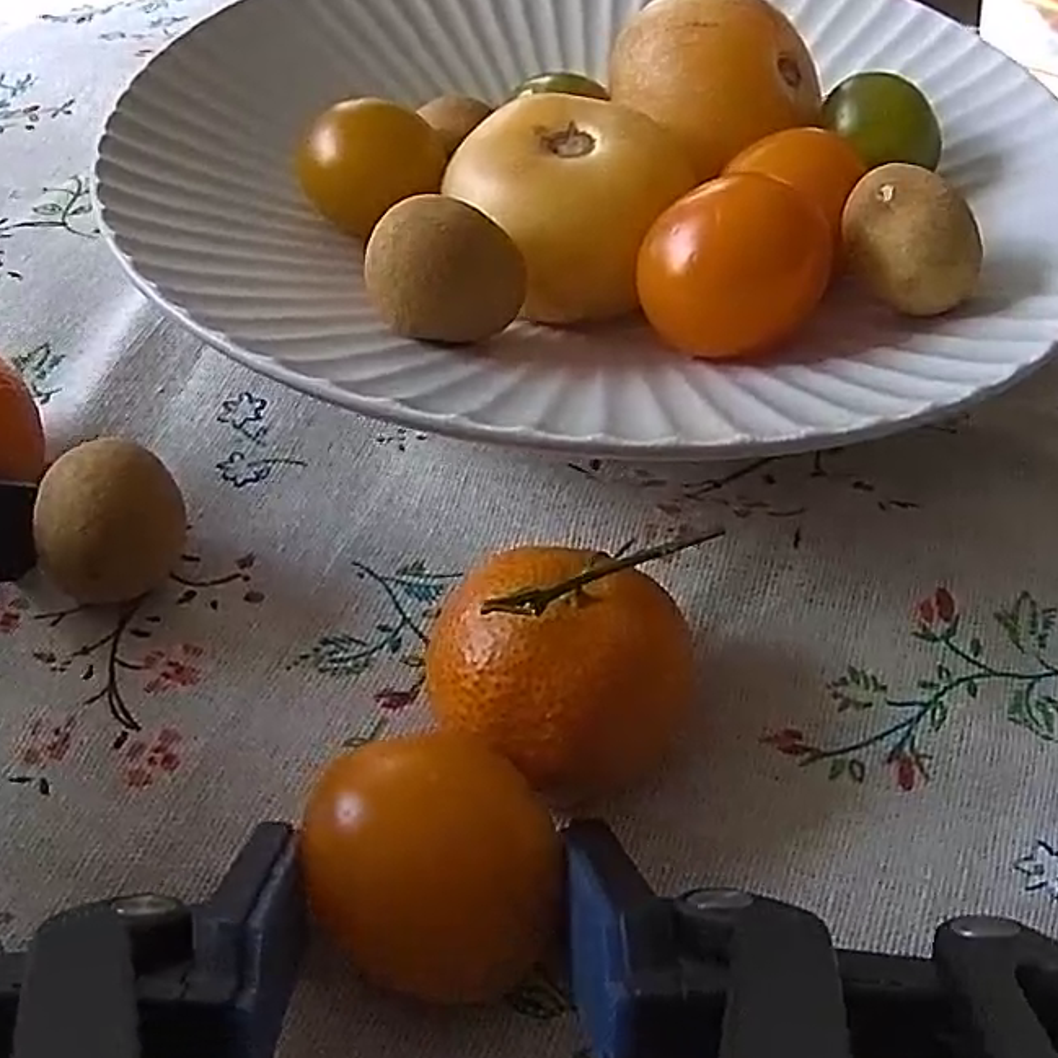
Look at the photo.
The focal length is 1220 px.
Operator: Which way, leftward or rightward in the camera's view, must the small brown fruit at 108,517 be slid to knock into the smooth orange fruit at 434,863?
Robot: rightward
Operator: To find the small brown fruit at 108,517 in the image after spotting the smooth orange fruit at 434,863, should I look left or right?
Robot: left
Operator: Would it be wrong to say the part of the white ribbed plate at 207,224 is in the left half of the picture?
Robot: no
